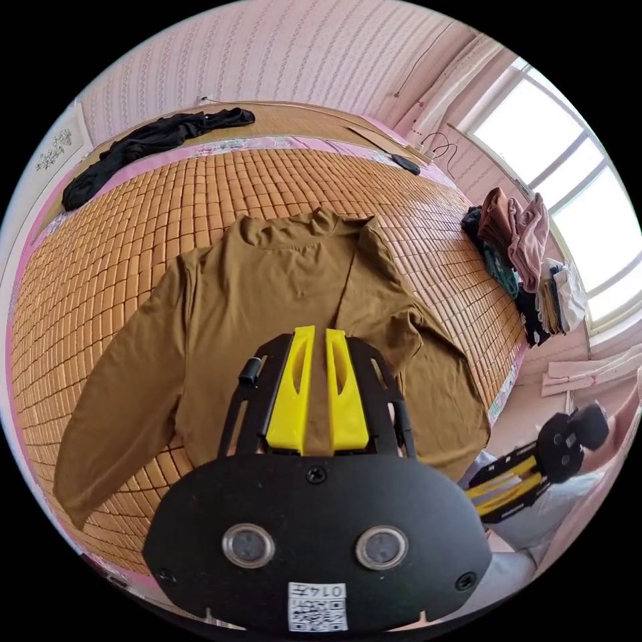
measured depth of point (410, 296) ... 0.333 meters.
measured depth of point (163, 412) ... 0.159 meters.
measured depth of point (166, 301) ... 0.198 meters.
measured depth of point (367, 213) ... 0.382 meters.
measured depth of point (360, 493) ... 0.040 meters.
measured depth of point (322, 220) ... 0.315 meters.
